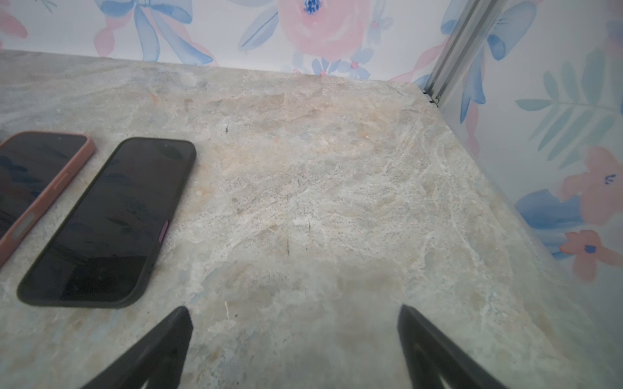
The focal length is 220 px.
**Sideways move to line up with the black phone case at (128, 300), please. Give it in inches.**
The lateral shift required before the jaws line up with the black phone case at (128, 300) is 4.3 in left.

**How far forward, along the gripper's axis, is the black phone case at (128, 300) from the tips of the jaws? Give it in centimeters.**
Along where the gripper points, the separation between its tips and the black phone case at (128, 300) is 3.9 cm.

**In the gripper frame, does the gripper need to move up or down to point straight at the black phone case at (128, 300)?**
In the gripper's frame, pointing straight at the black phone case at (128, 300) requires the gripper to move down.

